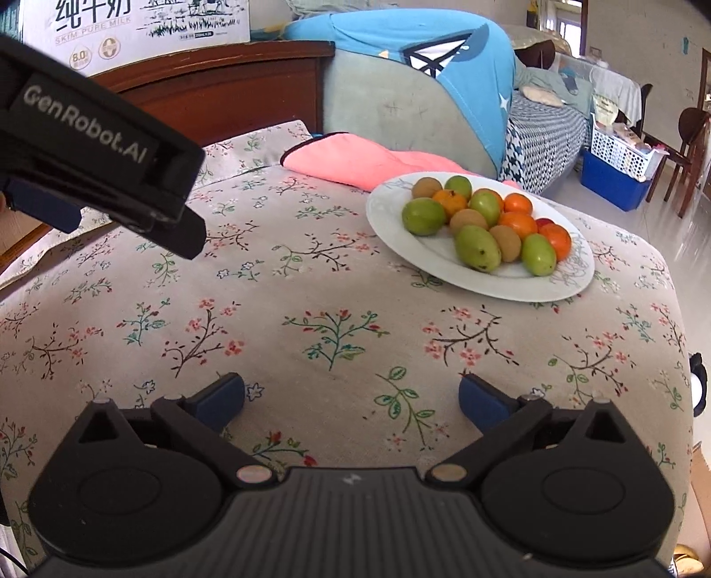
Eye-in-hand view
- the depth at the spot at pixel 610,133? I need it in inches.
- About 42.9 inches.
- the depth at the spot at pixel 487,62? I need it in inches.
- About 12.7 inches.
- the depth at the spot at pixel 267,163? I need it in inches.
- About 16.4 inches.
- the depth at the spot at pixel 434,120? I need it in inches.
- About 16.5 inches.
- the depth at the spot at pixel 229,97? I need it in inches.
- About 14.9 inches.
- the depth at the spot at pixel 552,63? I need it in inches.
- About 55.2 inches.
